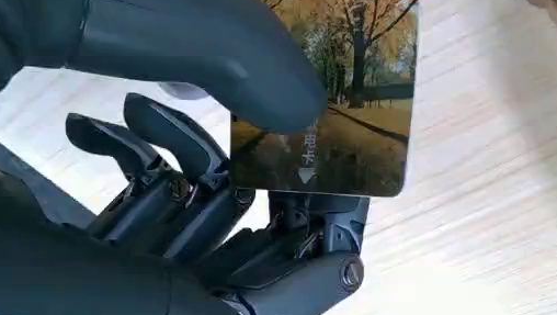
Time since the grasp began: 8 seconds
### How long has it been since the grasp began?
8 seconds

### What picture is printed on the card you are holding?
It shows an autumn scene with trees and fallen leaves on the ground.

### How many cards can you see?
One card.

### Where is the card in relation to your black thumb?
The card is under your black thumb, which is pressing on its face.

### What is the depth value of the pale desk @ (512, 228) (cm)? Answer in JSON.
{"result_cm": 24.3}

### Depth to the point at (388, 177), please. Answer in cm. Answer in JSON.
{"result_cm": 11.9}

